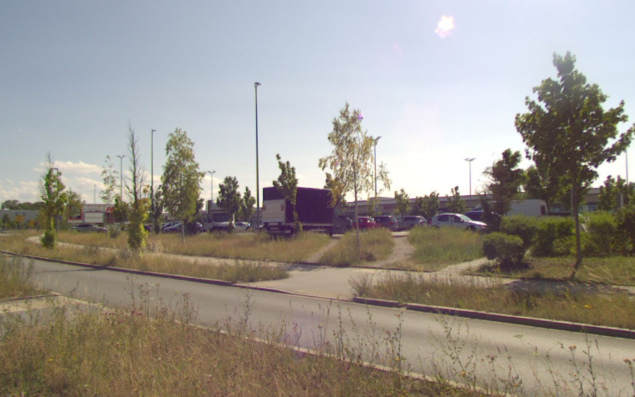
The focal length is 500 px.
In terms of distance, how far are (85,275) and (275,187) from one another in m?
14.8

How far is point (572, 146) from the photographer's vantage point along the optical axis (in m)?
15.1

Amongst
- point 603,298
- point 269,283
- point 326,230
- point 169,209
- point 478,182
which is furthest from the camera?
point 326,230

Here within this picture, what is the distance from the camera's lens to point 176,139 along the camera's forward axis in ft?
101

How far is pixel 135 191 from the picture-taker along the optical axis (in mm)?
19424

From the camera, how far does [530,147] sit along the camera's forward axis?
54.1ft

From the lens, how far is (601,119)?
14810 mm

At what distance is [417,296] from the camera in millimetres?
10589

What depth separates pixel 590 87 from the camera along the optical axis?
1462cm

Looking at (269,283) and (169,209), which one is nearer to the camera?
(269,283)

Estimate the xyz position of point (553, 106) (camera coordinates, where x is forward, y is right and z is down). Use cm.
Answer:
(1569, 732, -277)

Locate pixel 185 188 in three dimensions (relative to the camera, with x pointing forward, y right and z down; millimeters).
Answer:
(29244, -7844, -573)

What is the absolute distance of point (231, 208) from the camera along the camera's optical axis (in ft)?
118

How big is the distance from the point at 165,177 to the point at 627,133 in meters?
22.6

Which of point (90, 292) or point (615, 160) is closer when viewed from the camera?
point (90, 292)

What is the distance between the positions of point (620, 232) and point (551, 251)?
7.61 feet

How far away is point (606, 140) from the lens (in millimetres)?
15013

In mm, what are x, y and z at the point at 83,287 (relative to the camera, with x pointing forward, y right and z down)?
(12242, -5872, 2176)

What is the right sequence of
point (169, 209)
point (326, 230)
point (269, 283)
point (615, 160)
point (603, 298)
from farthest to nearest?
point (326, 230) → point (169, 209) → point (615, 160) → point (269, 283) → point (603, 298)

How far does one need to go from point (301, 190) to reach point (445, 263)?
53.5 ft

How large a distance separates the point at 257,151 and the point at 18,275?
25284mm

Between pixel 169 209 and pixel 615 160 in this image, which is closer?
pixel 615 160

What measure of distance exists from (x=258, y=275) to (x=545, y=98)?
10.1 meters
